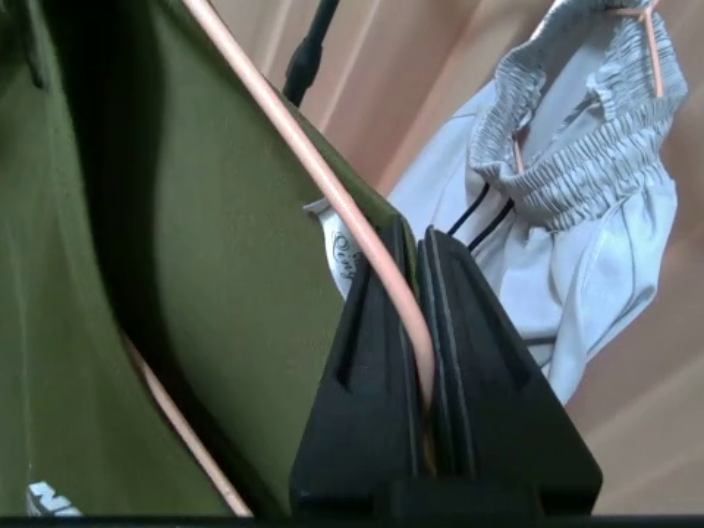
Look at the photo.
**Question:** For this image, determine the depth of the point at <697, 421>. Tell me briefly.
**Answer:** It's roughly 54.5 centimetres from the lens.

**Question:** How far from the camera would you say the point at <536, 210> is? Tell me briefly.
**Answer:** Roughly 28.8 centimetres from the viewpoint.

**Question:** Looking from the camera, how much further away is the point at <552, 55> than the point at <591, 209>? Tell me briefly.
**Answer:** The point at <552, 55> is 15.4 centimetres farther back.

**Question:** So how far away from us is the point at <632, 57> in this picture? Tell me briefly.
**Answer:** 32.3 centimetres, roughly.

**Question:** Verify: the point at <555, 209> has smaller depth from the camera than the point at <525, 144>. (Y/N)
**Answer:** Y.

